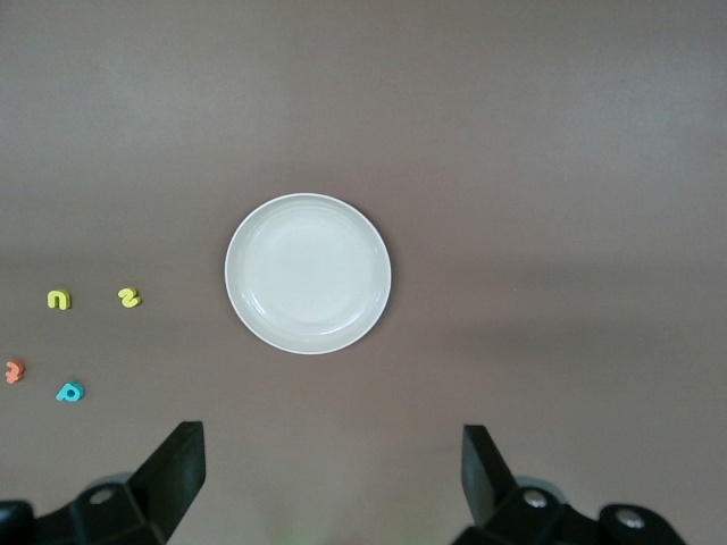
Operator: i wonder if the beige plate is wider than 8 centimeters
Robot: Yes.
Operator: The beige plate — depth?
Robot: About 54.4 centimeters.
